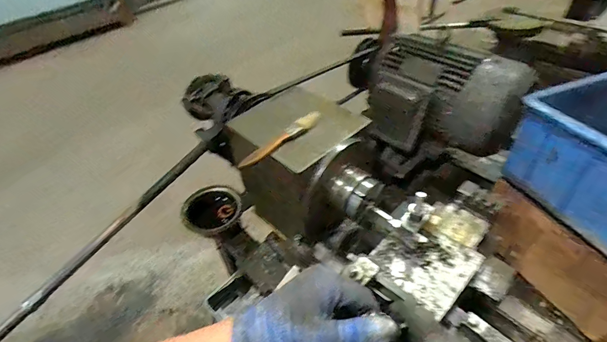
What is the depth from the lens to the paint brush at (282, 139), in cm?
49.2
